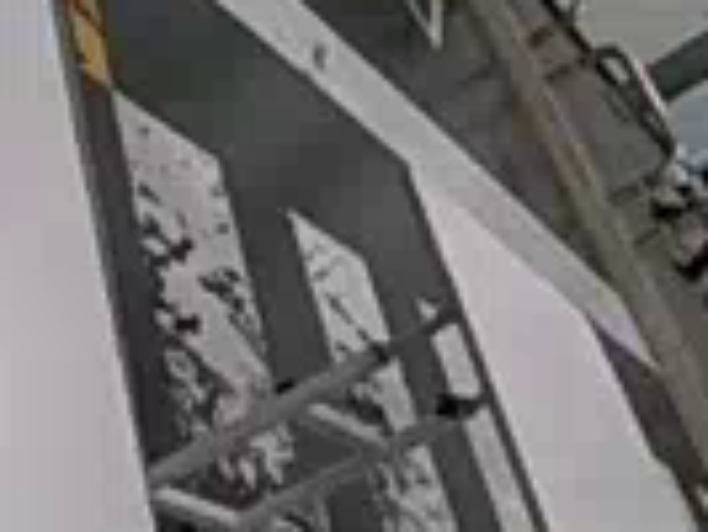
Along the camera's viewing axis, the surface at (449,364) is 11.8 feet out.
Measured from the camera, the surface at (540,502) is 4.0 feet away.
The surface at (449,178) lies at roughly 15.9 feet from the camera.
In this photo, of the surface at (593,236) and the surface at (220,236), the more distant one is the surface at (593,236).
The surface at (449,210) sits 5.1 feet from the camera.
